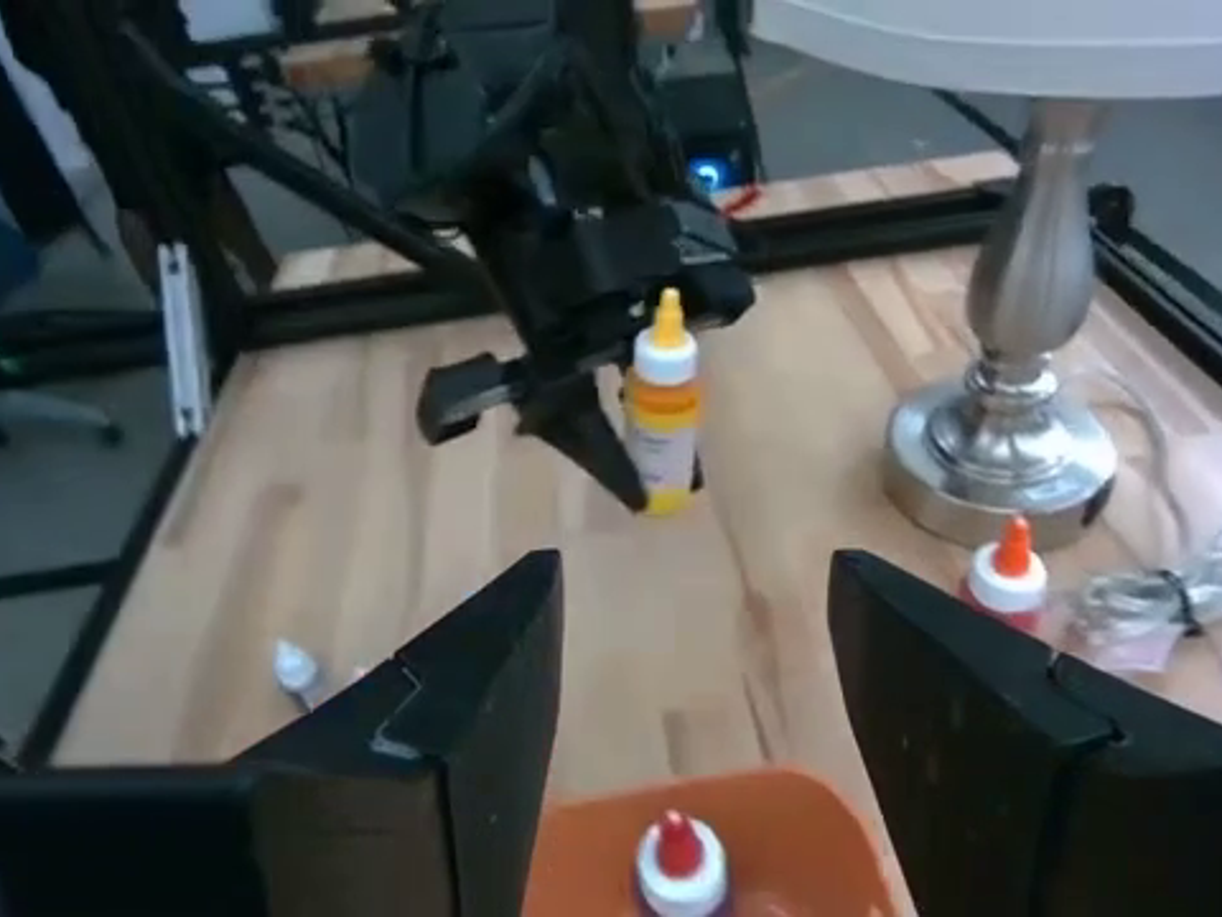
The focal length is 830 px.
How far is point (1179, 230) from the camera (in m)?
2.310
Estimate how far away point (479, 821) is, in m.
0.068
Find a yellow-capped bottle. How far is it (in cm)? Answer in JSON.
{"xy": [665, 385], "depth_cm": 36.6}
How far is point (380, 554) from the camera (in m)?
0.518
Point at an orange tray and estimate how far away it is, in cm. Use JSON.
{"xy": [805, 874], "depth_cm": 31.5}
